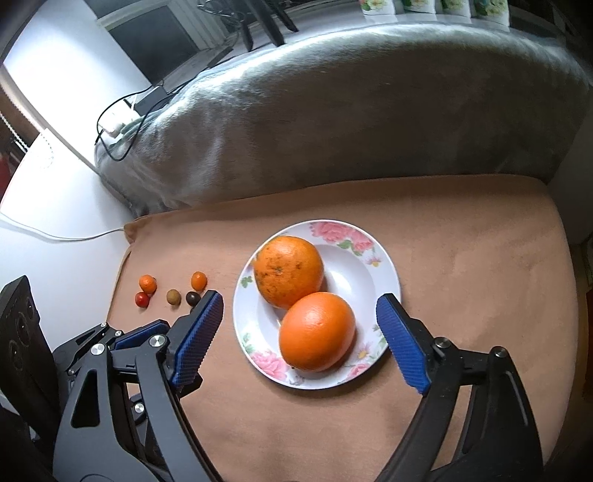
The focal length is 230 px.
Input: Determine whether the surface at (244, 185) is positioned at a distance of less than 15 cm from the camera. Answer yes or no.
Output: no
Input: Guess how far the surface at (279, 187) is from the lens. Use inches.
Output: ~12.0 in
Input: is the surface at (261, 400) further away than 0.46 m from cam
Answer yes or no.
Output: no
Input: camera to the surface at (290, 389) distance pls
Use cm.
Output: ~20.5 cm
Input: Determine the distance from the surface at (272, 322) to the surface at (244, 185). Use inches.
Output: ~7.1 in
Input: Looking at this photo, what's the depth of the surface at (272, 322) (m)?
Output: ~0.246 m
